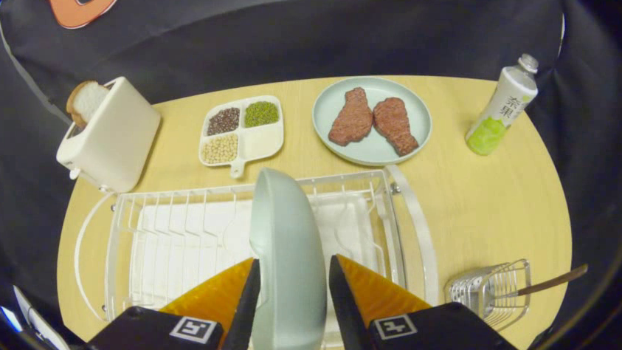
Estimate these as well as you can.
Tell me the distance from the viewpoint to pixel [278, 102]. 18.1 inches
In terms of distance to the camera, which is greater: the pale wood-grain table at [479, 205] or the black cloth wall at [294, 21]? the black cloth wall
How far is pixel [474, 268] from where the picture was taken? 10.0 inches
How far would I have to move to get from the pale wood-grain table at [479, 205] to the rack at [169, 227] in a straight line? 19.7 inches
